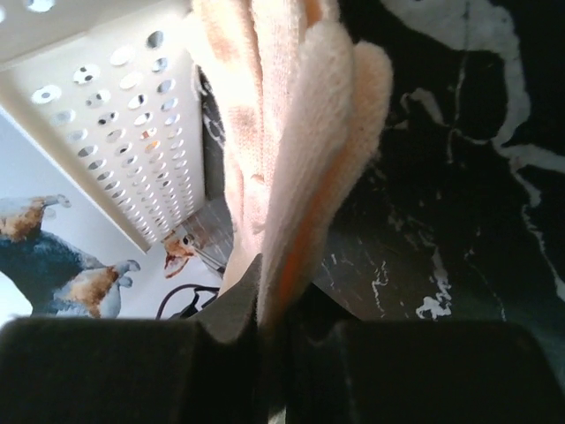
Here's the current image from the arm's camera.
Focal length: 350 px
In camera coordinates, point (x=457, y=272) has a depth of 11.3 cm.
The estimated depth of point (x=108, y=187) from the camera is 20.1 cm.
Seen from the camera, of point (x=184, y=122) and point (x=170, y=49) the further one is point (x=184, y=122).
